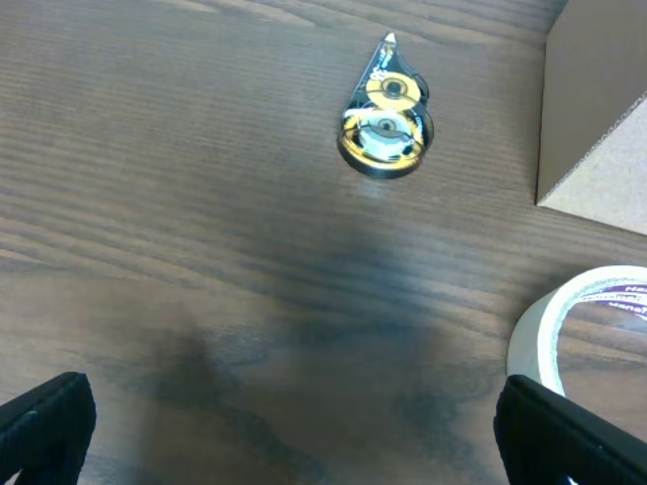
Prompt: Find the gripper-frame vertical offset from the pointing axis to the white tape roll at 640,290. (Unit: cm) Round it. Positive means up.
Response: -2

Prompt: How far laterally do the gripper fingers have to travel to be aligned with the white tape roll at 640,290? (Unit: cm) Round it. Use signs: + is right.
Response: 14

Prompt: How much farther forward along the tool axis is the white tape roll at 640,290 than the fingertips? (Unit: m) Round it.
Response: 0.08

